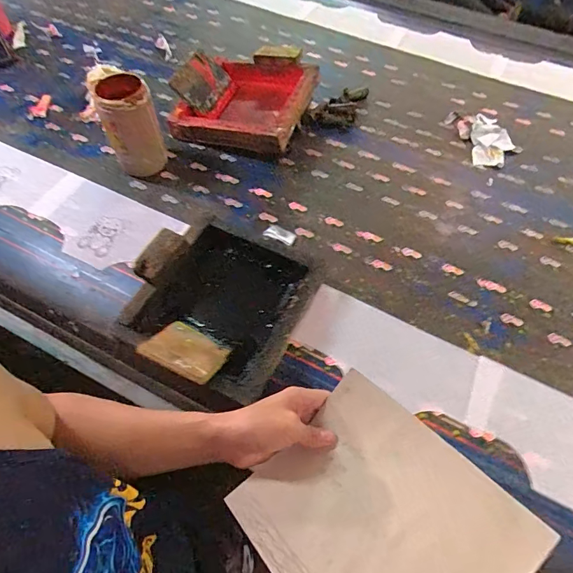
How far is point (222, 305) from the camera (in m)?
0.604
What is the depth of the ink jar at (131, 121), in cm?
74.4
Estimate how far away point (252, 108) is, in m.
0.836
